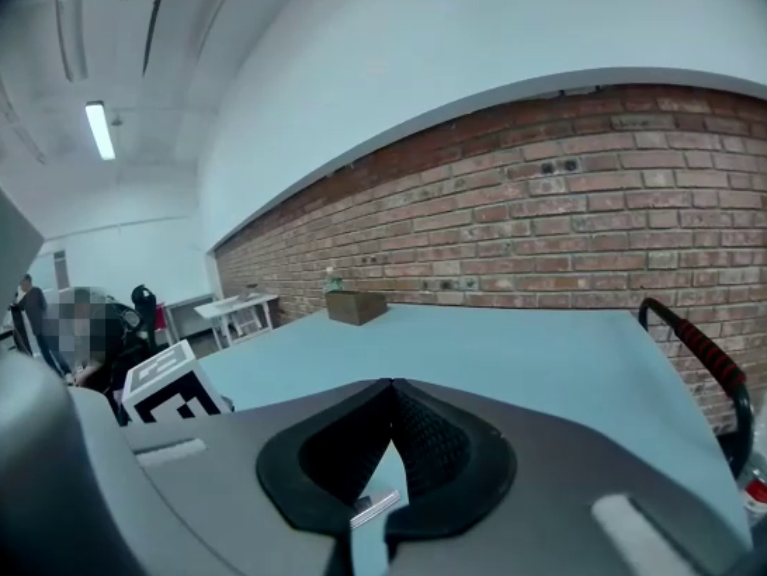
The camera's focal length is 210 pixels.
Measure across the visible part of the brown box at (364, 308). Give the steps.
True size ≈ 22.9 cm
Opposite edges: (328, 308), (387, 308)
Apparent size = 387 − 328 = 59 px
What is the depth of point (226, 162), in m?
1.608
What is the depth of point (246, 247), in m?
1.914
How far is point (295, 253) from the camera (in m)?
1.343
